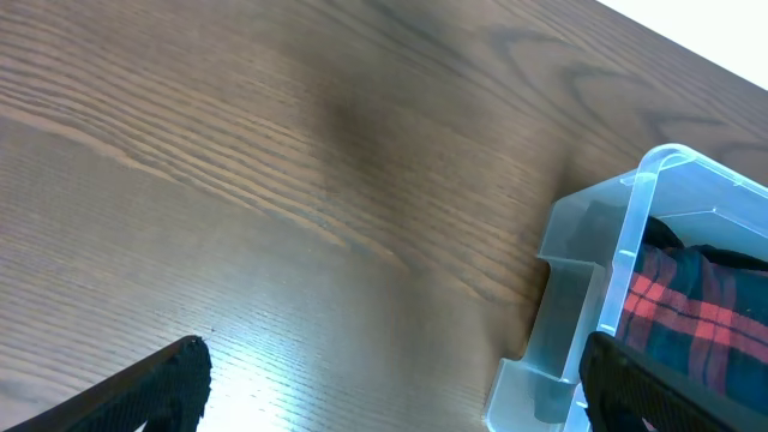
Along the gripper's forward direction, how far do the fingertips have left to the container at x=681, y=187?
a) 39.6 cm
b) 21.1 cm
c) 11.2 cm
b)
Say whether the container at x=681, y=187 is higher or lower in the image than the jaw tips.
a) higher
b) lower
a)
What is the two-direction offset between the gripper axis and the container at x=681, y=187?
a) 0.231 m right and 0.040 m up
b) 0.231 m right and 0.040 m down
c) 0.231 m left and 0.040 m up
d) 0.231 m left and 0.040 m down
b)
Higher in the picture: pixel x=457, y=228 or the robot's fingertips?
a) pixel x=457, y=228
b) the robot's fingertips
a)
